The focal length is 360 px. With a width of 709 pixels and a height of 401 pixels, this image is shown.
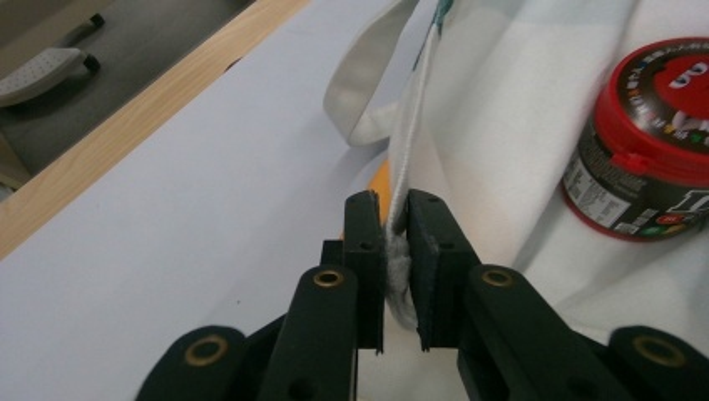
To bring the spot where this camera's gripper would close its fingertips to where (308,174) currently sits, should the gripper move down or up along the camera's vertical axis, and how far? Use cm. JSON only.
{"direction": "up", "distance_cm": 2.5}

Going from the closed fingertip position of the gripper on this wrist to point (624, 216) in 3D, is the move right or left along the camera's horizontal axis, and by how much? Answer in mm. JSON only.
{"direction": "right", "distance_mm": 117}

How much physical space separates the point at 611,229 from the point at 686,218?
0.029m

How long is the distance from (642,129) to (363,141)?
0.147 meters

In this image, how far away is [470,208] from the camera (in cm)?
14.1

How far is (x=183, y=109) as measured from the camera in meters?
0.315

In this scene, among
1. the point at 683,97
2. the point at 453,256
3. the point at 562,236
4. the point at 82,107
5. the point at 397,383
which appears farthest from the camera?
the point at 82,107

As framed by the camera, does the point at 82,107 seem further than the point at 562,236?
Yes

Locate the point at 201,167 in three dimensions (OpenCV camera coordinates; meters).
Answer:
(-0.117, -0.025, 0.276)

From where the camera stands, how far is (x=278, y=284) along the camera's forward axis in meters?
0.216

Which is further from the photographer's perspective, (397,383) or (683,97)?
(397,383)

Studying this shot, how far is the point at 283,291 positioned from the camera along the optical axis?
0.213 metres

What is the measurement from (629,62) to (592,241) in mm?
88

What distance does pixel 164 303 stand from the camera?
0.226 m

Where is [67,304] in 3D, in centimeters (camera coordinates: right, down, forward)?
(-19.3, 7.0, 24.2)

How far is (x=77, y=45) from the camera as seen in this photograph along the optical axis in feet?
5.383

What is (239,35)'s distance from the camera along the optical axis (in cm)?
38.6

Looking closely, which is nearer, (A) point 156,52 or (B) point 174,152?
(B) point 174,152

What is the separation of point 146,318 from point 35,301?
0.095 m

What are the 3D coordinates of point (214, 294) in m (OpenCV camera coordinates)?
(-0.086, 0.058, 0.221)

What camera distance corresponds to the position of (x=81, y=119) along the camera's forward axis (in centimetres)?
137.5

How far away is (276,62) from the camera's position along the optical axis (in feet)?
1.040

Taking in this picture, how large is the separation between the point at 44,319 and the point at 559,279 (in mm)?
317

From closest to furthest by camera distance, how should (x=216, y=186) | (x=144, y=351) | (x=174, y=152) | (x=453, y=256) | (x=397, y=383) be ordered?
(x=453, y=256)
(x=397, y=383)
(x=144, y=351)
(x=216, y=186)
(x=174, y=152)

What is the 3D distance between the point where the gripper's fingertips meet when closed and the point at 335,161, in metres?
0.144

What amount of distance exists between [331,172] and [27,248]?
0.243 metres

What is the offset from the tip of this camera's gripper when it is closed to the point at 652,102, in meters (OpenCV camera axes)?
(0.105, -0.045, 0.025)
